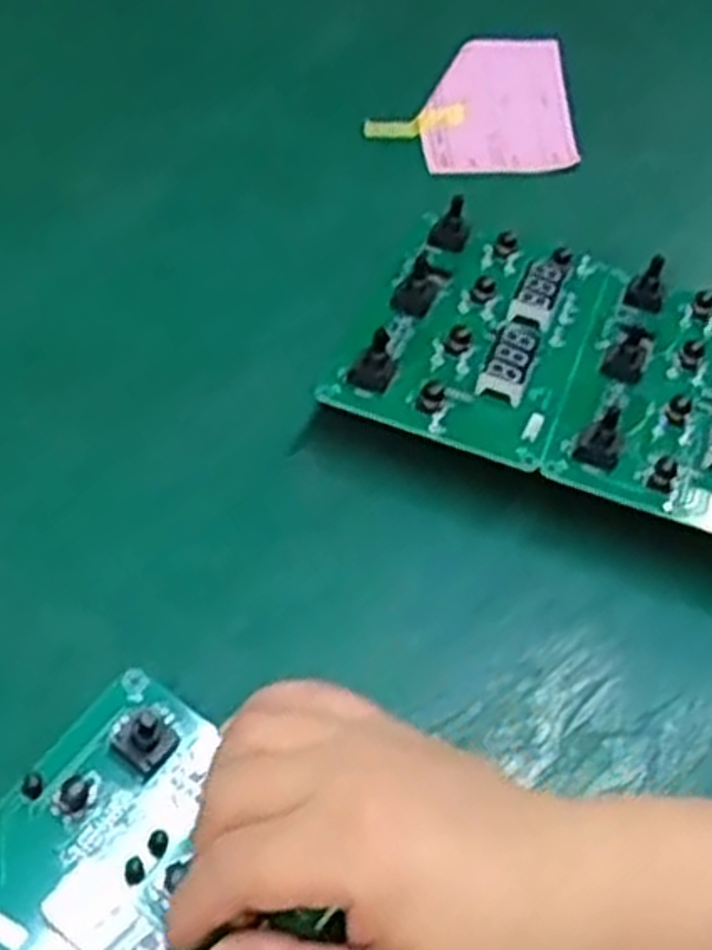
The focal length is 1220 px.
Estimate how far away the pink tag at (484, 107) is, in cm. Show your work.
Opposite edges: (363, 127), (573, 124)
True size ≈ 11.7 cm
Apparent size = √((573 − 363)² + (127 − 124)²) = 210 px
Depth = focal length × true size / apparent size = 1220 × 11.7 / 210 = 68.0 cm
